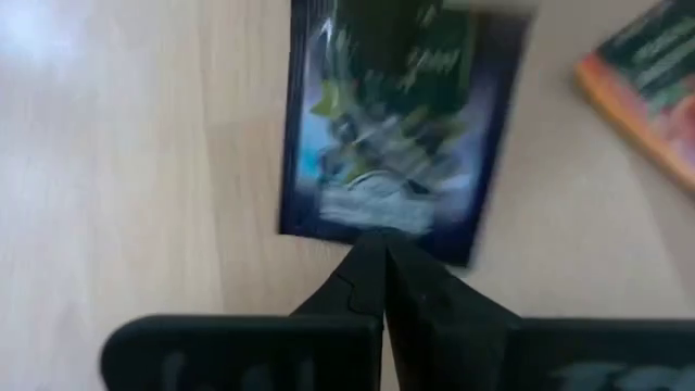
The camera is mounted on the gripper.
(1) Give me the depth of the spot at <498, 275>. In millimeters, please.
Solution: 109 mm or so.
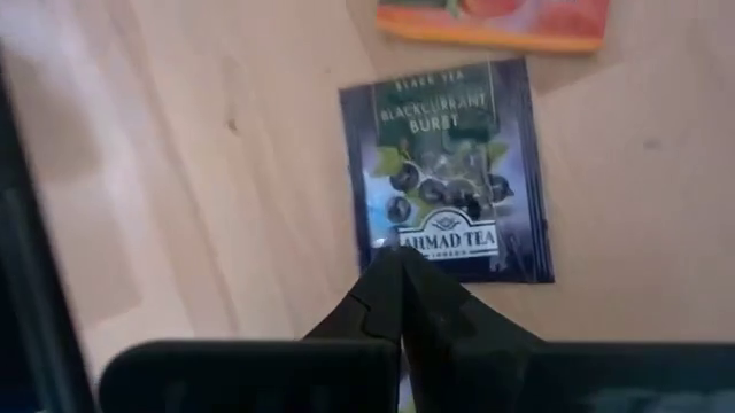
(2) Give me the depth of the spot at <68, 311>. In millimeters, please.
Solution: 184 mm or so.
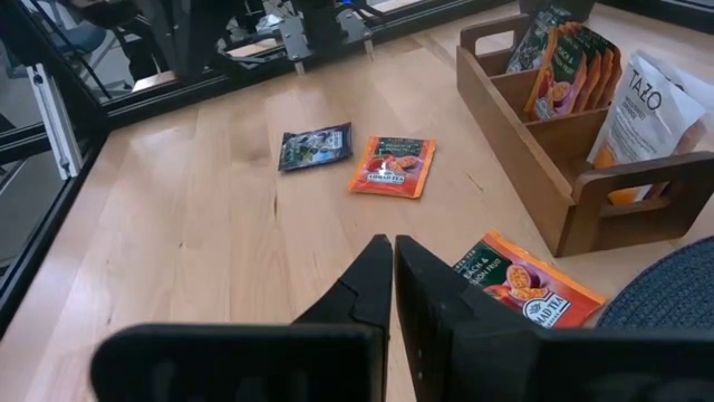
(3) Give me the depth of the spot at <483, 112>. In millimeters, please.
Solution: 321 mm or so.
